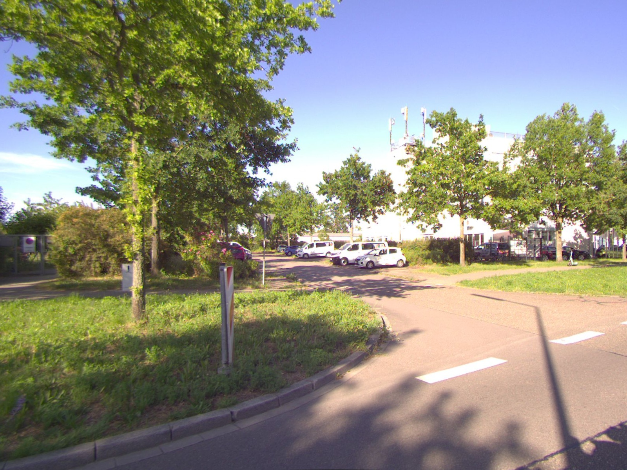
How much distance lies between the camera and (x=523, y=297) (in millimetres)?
11016

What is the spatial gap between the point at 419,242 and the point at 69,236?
2704 centimetres

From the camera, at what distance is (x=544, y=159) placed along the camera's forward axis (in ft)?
95.7

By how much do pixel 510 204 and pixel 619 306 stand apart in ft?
41.8

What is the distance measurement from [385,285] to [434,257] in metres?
14.2

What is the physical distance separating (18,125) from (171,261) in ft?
28.7

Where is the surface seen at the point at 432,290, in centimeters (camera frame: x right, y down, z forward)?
(416, 184, 1312)

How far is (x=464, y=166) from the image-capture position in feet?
67.9

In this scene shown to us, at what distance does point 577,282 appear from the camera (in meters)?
13.6

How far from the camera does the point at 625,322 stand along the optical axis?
7256 mm

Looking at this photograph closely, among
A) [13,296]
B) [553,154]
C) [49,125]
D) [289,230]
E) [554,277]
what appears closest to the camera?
[13,296]

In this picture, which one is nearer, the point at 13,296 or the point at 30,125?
the point at 13,296

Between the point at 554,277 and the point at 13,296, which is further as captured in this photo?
the point at 554,277

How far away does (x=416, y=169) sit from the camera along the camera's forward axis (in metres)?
23.4

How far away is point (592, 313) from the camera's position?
8.31 metres

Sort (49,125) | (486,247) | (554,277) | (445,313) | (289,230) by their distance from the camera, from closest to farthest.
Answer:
1. (445,313)
2. (49,125)
3. (554,277)
4. (486,247)
5. (289,230)

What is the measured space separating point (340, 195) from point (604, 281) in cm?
2290

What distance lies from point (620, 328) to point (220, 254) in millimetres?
13491

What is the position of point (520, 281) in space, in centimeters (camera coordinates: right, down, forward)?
(849, 184, 1524)

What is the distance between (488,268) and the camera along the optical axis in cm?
2203

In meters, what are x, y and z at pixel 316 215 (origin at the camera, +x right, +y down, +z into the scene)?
(0.48, -2.45, 49.96)

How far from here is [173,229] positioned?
804 inches

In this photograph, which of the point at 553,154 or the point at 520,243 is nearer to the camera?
the point at 553,154
